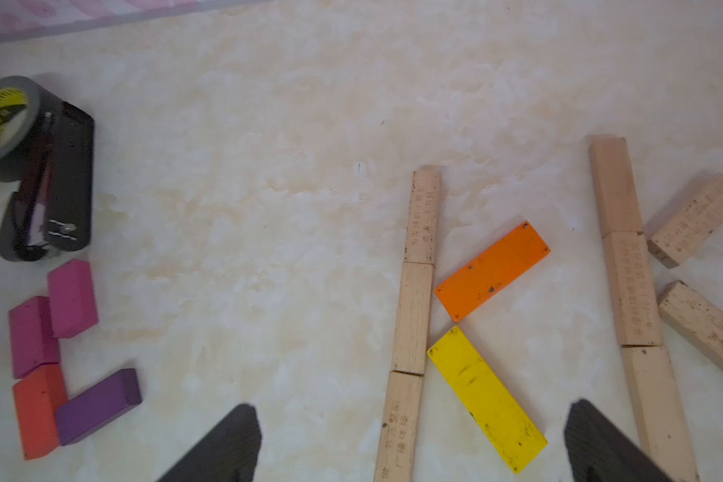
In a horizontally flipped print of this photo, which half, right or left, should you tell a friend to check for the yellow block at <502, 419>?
left
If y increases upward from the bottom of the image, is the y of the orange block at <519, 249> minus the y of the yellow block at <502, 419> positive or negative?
positive
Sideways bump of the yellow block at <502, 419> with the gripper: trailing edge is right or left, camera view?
left
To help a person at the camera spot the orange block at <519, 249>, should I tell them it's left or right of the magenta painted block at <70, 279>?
right
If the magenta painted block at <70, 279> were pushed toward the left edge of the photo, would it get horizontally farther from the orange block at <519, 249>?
yes
